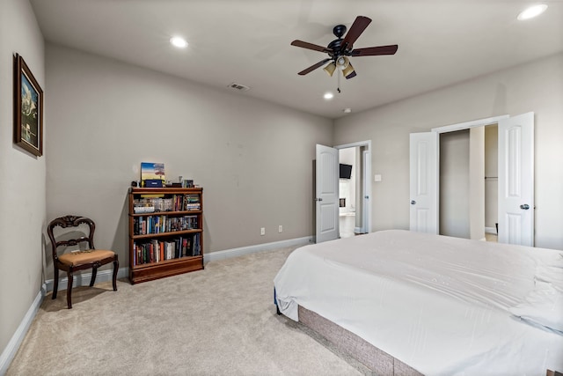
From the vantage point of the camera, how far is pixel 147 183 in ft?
10.6

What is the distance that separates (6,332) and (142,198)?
5.87 ft

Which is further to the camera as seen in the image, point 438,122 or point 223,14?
point 438,122

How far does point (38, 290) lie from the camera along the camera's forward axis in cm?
239

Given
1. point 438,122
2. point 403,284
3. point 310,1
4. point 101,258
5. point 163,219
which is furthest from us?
point 438,122

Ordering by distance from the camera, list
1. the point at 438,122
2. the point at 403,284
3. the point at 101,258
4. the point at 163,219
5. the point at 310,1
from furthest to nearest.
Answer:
the point at 438,122 > the point at 163,219 > the point at 101,258 > the point at 310,1 > the point at 403,284

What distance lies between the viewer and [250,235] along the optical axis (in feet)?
14.4

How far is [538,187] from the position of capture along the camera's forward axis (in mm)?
3098

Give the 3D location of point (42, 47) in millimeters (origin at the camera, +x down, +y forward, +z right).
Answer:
(-1436, 2664, -2452)

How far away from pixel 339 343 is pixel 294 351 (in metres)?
0.30

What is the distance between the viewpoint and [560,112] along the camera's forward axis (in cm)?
297

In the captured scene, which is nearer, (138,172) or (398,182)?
(138,172)

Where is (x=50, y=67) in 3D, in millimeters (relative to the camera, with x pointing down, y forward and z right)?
(-1298, 2795, -2488)

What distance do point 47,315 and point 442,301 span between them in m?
3.00

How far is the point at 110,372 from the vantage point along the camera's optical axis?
60.7 inches

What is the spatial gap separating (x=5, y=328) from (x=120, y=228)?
168cm

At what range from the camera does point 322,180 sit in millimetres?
5121

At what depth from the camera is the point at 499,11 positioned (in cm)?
226

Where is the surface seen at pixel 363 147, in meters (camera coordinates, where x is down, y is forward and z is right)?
(-1.09, 7.00, 2.22)

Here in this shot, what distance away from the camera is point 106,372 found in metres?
1.54

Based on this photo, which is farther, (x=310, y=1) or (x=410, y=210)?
(x=410, y=210)

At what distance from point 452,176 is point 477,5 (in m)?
2.86

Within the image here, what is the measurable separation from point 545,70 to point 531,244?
2.05 metres
